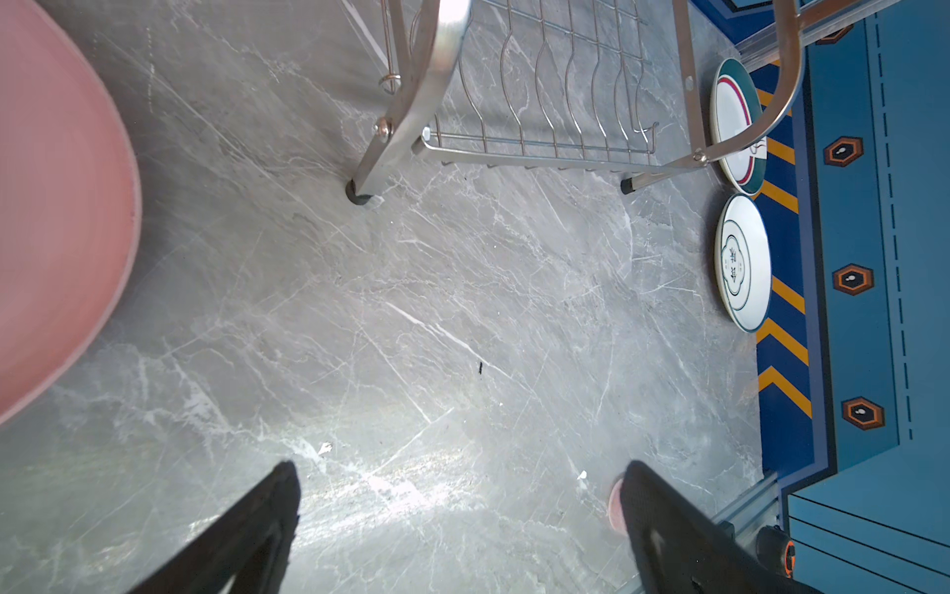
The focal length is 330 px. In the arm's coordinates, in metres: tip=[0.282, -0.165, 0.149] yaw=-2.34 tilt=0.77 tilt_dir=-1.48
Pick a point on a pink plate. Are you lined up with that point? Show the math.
Pink plate: pixel (71, 196)
Where the gripper would land, going straight down: (341, 395)
Error right in the image ≈ -0.122 m
Error up in the image ≈ 0.096 m
Image right, in the arm's axes = (cos(yaw), sin(yaw)) = (cos(-2.34), sin(-2.34)) = (-0.696, -0.718)
Image up, in the arm's axes = (-sin(yaw), cos(yaw)) = (0.718, -0.696)
Move = error right * image right + error up * image up = -0.122 * (-0.696, -0.718) + 0.096 * (0.718, -0.696) = (0.154, 0.021) m
New position = tip + move = (0.282, -0.165) + (0.154, 0.021) = (0.436, -0.144) m
Distance to move = sqrt(0.154^2 + 0.021^2) = 0.155 m
Lined up (within 0.02 m)? 0.155 >= 0.02, so no
